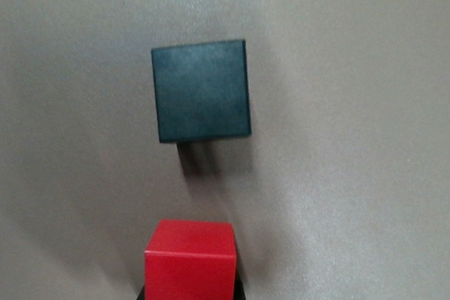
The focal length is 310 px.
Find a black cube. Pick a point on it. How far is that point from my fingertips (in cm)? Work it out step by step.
Where the fingertips would meet: at (193, 297), depth ≈ 16.4 cm
Black cube: at (201, 90), depth ≈ 10.1 cm
Forward = object depth - fingertip depth = 10.1 - 16.4 = -6.3 cm
Right of the fingertips ≈ 0.7 cm
Down from the fingertips ≈ -9.2 cm
Straight-line distance = sqrt(forward^2 + right^2 + down^2) = sqrt((-6.3)^2 + 0.7^2 + (-9.2)^2) = 11.2 cm
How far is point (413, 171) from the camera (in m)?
0.14
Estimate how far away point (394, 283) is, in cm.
14.7
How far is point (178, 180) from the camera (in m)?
0.15
